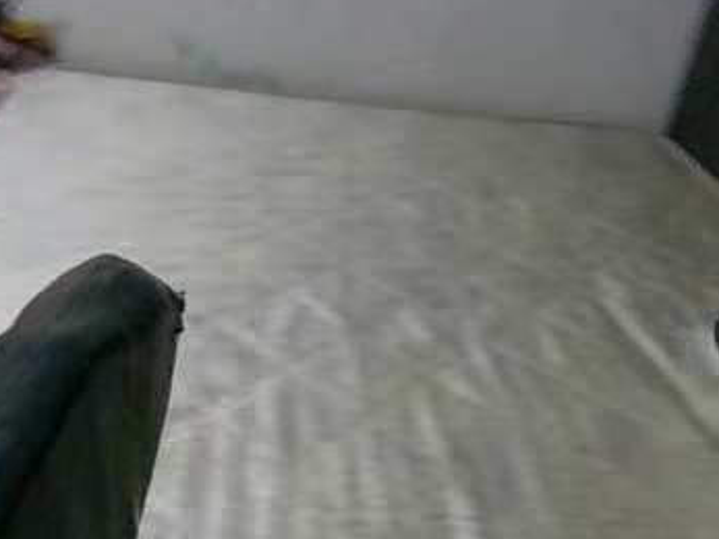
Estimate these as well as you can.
Estimate the camera's range to the spot at [400, 417].
About 0.737 metres
i need the depth for the spot at [380, 521]
About 0.630 metres
The spot at [417, 334] is how far from the camera?
About 0.848 metres
nearer the camera? the spot at [579, 351] or the spot at [9, 403]
The spot at [9, 403]
Between the spot at [245, 481] and the spot at [454, 220], which is at greater depth?
The spot at [454, 220]
